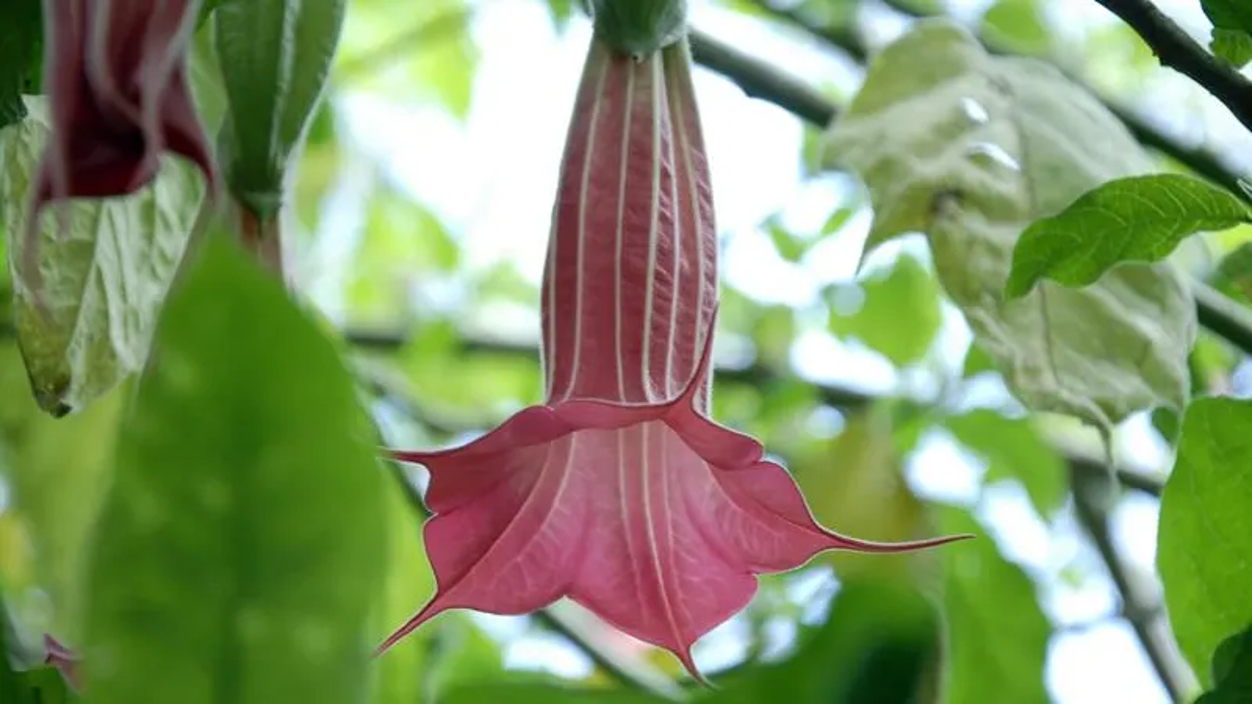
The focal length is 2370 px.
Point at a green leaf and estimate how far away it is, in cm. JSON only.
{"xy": [999, 183], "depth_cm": 73.0}
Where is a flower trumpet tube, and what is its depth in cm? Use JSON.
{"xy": [625, 399], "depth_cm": 64.1}
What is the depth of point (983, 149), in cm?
73.5
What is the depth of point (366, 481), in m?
0.43
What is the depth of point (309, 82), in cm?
66.1
